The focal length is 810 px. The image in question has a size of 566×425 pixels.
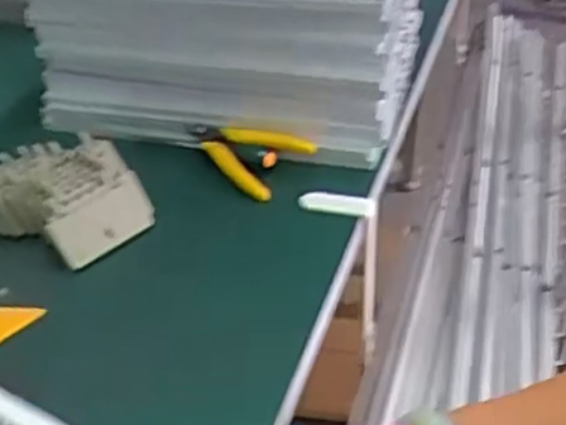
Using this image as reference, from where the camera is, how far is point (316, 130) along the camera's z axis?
727 mm

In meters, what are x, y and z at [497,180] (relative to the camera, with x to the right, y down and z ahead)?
(0.265, -0.039, 1.029)

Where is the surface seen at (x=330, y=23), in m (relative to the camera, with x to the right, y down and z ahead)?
(0.039, -0.158, 0.698)

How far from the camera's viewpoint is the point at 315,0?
0.69 meters

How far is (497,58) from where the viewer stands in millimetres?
1310

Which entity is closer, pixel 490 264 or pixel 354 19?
pixel 354 19

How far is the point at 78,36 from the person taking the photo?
2.536 feet

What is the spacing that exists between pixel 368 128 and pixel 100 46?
263 mm

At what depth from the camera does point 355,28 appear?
0.69 m

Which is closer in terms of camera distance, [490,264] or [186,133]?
[186,133]

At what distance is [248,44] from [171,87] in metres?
0.09

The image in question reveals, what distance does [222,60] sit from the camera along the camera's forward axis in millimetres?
736

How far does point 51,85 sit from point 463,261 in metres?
0.47

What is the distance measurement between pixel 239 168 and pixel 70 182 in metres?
0.15

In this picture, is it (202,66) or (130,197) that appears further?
(202,66)

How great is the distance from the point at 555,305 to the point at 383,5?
376 mm

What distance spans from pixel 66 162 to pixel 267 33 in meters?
0.20

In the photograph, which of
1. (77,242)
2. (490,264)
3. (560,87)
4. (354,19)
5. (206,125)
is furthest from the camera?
(560,87)

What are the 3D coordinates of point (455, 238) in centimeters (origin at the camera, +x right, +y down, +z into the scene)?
(19.7, 3.0, 94.3)

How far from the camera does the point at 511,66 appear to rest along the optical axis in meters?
1.31

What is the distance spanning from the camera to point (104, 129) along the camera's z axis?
788 millimetres

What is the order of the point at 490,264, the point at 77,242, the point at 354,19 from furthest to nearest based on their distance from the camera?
the point at 490,264 > the point at 354,19 > the point at 77,242

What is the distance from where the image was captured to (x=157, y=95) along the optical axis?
0.77 meters
